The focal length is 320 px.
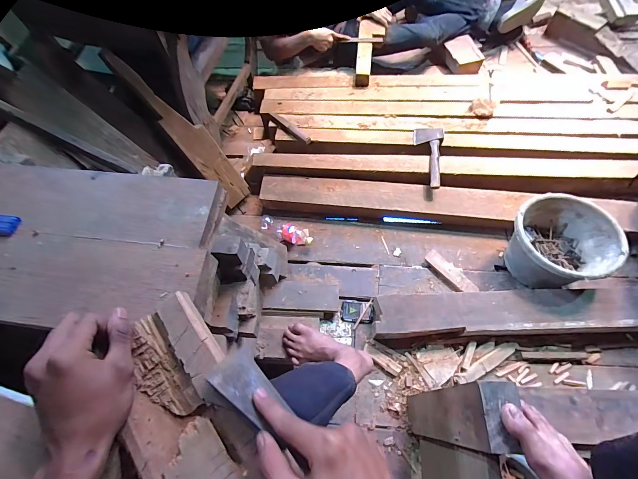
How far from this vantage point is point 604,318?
90.2 cm

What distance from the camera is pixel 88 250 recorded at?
40.0cm

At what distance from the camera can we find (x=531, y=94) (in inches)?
49.12

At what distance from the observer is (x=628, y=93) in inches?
49.39

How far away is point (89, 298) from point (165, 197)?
0.151 meters

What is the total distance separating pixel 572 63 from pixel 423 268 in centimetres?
126.3

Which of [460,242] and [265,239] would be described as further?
[460,242]

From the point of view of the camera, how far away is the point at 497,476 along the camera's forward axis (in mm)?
460

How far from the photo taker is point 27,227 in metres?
0.417

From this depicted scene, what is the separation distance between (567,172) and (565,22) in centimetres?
90.5

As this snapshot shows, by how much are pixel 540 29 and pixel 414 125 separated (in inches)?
40.43

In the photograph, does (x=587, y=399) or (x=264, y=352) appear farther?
(x=264, y=352)

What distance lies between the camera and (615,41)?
4.835 ft

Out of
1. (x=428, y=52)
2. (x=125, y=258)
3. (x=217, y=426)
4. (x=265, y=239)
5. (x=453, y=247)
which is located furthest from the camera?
(x=428, y=52)

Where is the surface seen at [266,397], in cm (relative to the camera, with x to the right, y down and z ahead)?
(-4.8, 14.3, 28.7)

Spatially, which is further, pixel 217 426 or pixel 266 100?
pixel 266 100

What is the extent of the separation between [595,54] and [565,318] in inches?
52.76

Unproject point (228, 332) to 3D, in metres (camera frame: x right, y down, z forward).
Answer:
(-0.143, 0.145, 0.500)

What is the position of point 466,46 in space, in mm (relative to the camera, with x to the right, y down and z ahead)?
(664, -870, 1433)

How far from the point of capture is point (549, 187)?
3.670 ft

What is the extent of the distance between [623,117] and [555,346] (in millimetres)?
911

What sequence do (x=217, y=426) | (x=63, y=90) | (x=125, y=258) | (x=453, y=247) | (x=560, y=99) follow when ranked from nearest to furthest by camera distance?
(x=217, y=426) → (x=125, y=258) → (x=63, y=90) → (x=453, y=247) → (x=560, y=99)

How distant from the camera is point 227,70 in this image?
1.526 metres
